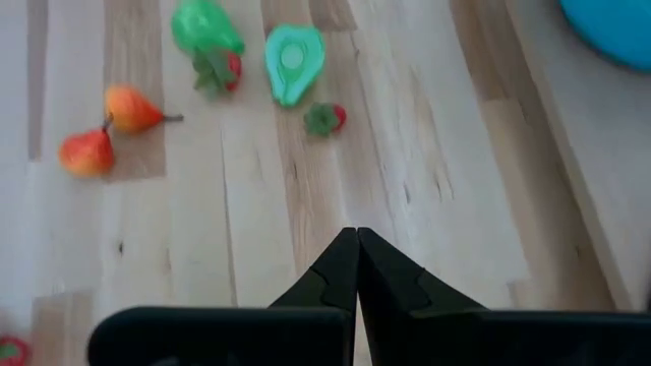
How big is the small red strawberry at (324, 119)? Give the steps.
Real span: about 3.2 cm
Opposite edges: (304, 118), (345, 121)
Apparent span = sqrt((345 - 304)^2 + (121 - 118)^2) = 41 px
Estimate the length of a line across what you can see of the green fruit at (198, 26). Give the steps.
Real span: about 4.9 cm
Opposite edges: (172, 26), (234, 28)
Apparent span = sqrt((234 - 172)^2 + (28 - 26)^2) = 62 px
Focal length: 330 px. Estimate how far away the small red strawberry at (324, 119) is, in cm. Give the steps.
Distance from the camera = focal length * real span / apparent span = 330 * 3.2 / 41 = 25.8 cm
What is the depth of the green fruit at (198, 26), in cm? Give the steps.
Distance from the camera = focal length * real span / apparent span = 330 * 4.9 / 62 = 26.1 cm
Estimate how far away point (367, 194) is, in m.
0.260
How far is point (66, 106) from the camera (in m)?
0.259
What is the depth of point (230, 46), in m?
0.268
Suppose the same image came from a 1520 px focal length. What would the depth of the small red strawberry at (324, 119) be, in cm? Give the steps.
Distance from the camera = focal length * real span / apparent span = 1520 * 3.2 / 41 = 118.6 cm
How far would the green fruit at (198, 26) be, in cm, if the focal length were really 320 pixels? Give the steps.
Distance from the camera = focal length * real span / apparent span = 320 * 4.9 / 62 = 25.3 cm
